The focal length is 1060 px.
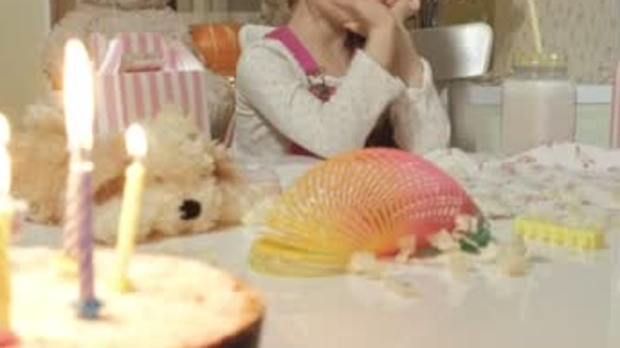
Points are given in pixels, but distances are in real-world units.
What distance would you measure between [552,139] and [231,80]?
2.09 feet

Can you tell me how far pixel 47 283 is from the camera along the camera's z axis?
47 centimetres

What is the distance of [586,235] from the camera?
0.84m

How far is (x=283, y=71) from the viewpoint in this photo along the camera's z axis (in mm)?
1538

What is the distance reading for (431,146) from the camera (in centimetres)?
157

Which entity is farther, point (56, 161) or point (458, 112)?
point (458, 112)

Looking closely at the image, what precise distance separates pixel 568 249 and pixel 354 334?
0.98 feet

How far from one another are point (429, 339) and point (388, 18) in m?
1.04

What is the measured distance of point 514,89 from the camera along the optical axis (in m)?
1.50

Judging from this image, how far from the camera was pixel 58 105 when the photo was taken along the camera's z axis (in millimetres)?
1019

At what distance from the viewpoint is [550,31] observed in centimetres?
229

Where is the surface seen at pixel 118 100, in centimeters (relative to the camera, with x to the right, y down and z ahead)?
(-21, -8, 115)

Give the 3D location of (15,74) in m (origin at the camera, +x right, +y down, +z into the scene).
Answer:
(-0.59, -0.20, 2.10)

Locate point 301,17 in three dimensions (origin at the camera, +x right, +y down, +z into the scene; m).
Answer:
(-0.01, -0.24, 1.64)

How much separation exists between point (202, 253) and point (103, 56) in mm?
502

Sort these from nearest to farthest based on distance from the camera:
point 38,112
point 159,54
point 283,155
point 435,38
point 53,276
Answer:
1. point 53,276
2. point 38,112
3. point 159,54
4. point 283,155
5. point 435,38

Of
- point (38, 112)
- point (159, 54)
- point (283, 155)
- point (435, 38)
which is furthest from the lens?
point (435, 38)

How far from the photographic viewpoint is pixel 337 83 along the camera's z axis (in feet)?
5.21

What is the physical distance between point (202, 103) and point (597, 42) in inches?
47.6

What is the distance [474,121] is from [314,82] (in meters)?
0.73

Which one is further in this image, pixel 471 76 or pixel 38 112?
pixel 471 76

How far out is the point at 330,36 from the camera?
1.65 m

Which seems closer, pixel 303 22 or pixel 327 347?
pixel 327 347
